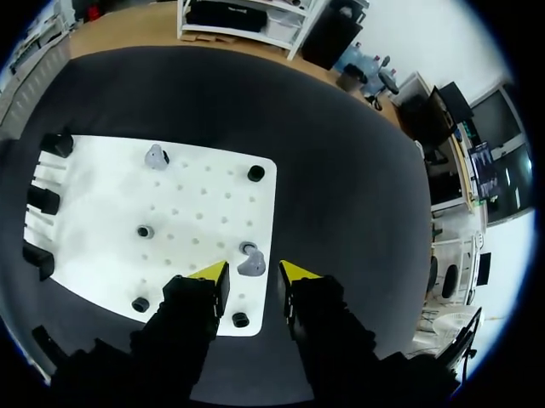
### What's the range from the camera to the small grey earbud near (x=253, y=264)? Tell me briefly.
104 millimeters or so.

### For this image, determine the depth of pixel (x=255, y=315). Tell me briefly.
Its depth is about 126 millimeters.

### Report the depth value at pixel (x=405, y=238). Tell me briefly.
208 millimeters.

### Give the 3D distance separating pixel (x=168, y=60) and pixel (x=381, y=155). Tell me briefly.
They're about 342 millimeters apart.

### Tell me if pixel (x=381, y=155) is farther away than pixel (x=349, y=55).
No

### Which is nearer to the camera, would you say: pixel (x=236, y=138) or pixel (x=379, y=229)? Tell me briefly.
The closer one is pixel (x=236, y=138).

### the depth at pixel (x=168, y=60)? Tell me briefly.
Its depth is about 167 millimeters.

